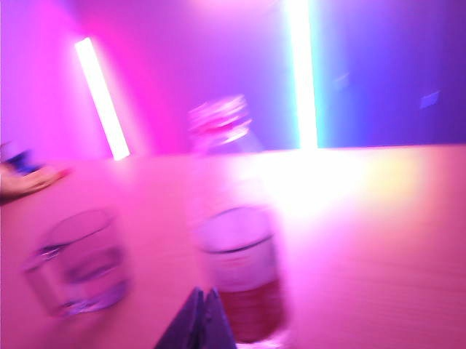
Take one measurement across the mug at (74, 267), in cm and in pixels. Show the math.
Actual size: about 11.4 cm
Opposite edges: (62, 220), (86, 312)
Size in the image = sqrt((86 - 62)^2 + (312 - 220)^2) = 95 px
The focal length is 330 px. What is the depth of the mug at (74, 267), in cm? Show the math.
Distance = focal length * actual size / size in the image = 330 * 11.4 / 95 = 39.6 cm
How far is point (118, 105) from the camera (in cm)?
243.5
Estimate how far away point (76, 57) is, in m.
2.25
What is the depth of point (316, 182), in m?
0.60
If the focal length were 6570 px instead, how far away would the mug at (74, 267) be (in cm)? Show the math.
Distance = focal length * actual size / size in the image = 6570 * 11.4 / 95 = 788.4 cm
